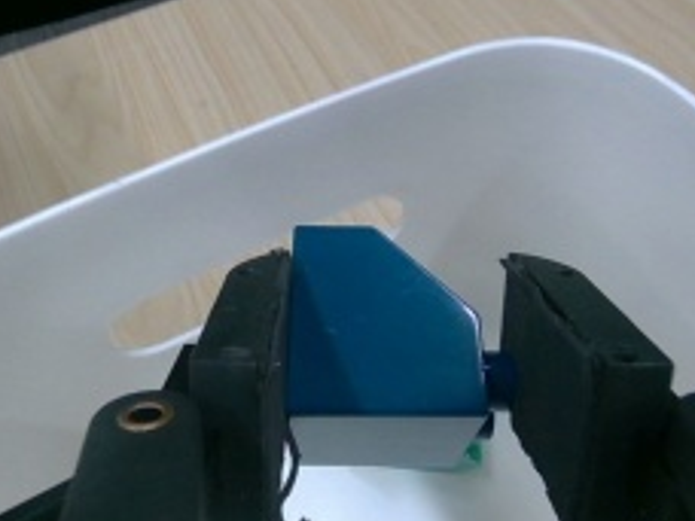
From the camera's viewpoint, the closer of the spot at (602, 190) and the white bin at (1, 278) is the white bin at (1, 278).
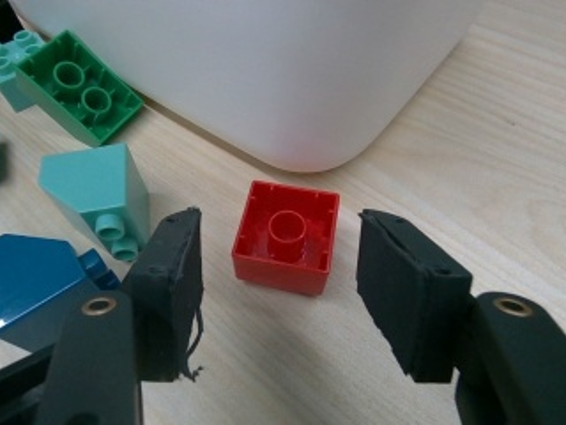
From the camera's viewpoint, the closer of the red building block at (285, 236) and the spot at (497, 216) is the red building block at (285, 236).
